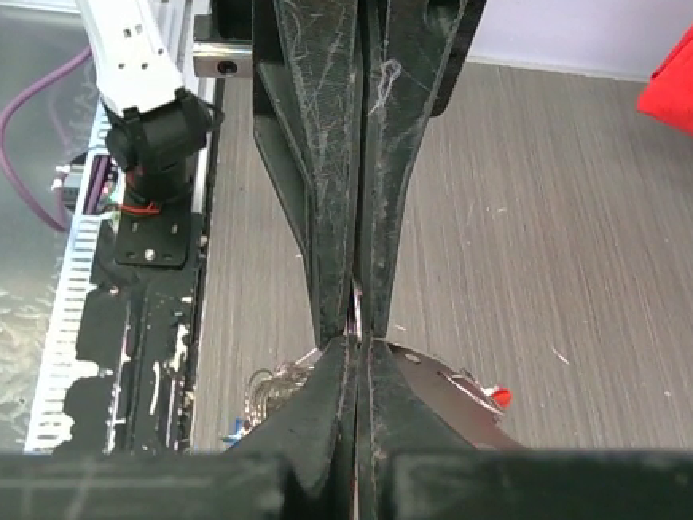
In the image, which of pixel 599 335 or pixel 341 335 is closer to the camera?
pixel 341 335

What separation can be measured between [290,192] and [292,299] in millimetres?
469

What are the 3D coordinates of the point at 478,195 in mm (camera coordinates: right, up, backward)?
(158, 77, -745)

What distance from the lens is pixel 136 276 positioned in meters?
0.628

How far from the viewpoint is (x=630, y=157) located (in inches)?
32.07

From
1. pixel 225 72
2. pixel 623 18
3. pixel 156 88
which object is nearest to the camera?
pixel 225 72

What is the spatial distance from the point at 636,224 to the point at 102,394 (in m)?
0.631

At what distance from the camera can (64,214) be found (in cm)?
65.2

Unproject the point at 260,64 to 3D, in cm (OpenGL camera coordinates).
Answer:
(-2.3, 5.2, -17.0)

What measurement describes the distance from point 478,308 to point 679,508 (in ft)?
2.136

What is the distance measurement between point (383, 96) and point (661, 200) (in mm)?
758

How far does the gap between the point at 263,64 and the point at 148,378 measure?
0.471m

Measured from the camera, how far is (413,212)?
2.355 feet

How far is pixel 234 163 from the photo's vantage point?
2.351 feet

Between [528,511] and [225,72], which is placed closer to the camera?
[528,511]

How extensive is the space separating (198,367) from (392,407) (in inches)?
20.62

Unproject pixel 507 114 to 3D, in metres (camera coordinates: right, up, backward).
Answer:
(0.212, 0.191, -0.820)

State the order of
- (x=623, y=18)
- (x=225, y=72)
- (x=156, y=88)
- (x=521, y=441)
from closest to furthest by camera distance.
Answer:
(x=225, y=72), (x=156, y=88), (x=521, y=441), (x=623, y=18)

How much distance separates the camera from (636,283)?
71.5 centimetres

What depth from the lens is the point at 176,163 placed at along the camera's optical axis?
1.989 ft

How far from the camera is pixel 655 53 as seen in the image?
90.8cm

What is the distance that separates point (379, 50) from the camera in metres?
0.139
